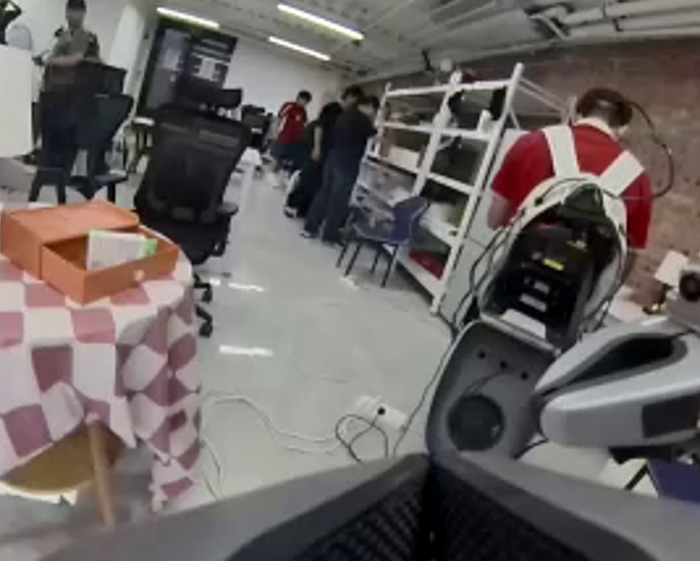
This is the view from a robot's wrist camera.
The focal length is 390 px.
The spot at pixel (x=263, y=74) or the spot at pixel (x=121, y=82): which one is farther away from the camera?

spot at pixel (x=263, y=74)

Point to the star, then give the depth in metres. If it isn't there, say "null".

null

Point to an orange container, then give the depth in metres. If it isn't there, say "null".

(x=87, y=250), 0.71m

